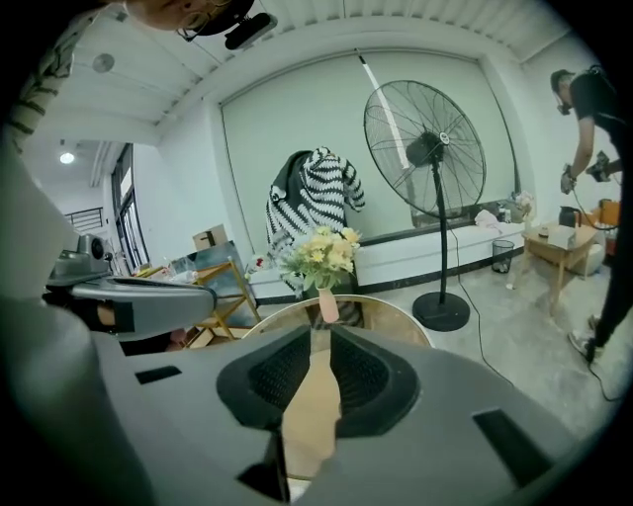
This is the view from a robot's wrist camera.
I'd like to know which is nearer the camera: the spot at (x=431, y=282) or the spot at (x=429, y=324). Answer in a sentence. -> Looking at the spot at (x=431, y=282) and the spot at (x=429, y=324), the camera sits closer to the spot at (x=429, y=324).
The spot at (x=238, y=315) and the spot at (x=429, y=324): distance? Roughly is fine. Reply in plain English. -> Straight-line distance, the spot at (x=238, y=315) to the spot at (x=429, y=324): 1557 millimeters.
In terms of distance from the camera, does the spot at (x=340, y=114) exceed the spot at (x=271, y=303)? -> No
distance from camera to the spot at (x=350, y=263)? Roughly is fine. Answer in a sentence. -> In this image, the depth of the spot at (x=350, y=263) is roughly 394 millimeters.
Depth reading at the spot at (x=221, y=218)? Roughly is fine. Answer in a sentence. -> The spot at (x=221, y=218) has a depth from the camera of 1394 millimeters.
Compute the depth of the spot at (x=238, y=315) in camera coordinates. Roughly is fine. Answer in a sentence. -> Along the camera's viewing axis, the spot at (x=238, y=315) is 1284 millimeters out.
